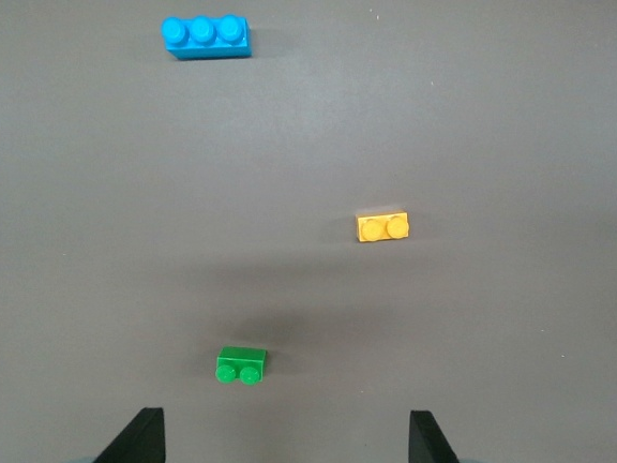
From the camera's view, which side of the gripper is the yellow block seen at x=389, y=225 not on, left or right?
=> Left
With respect to the yellow block seen at x=389, y=225, does a rightward slide of the gripper in the camera image move it toward it or away from it?
=> Toward it
